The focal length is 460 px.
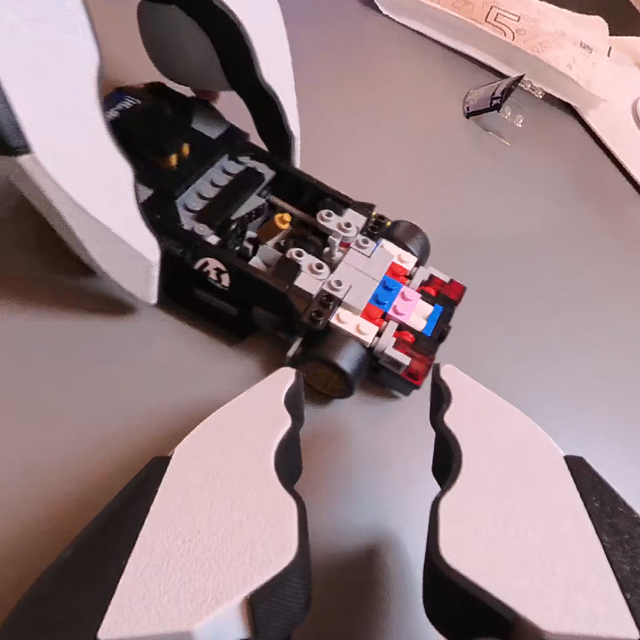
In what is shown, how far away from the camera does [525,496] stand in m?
0.075

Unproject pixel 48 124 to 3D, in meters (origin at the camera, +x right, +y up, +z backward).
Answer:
(-0.063, 0.043, -0.129)

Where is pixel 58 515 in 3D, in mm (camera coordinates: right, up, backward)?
(-75, -59, -135)

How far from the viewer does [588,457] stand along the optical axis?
175 mm

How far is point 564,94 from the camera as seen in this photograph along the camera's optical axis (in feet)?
1.049

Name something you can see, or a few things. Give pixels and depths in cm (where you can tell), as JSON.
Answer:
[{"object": "grey table", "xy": [592, 327], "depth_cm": 21.8}, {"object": "torn paper bag", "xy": [486, 23]}]

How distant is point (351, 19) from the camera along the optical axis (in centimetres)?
32.8

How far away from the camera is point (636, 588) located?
57 millimetres

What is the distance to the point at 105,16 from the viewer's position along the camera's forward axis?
0.273 meters

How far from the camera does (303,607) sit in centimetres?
7.1

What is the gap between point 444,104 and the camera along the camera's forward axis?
0.298m

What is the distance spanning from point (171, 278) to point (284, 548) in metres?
0.124
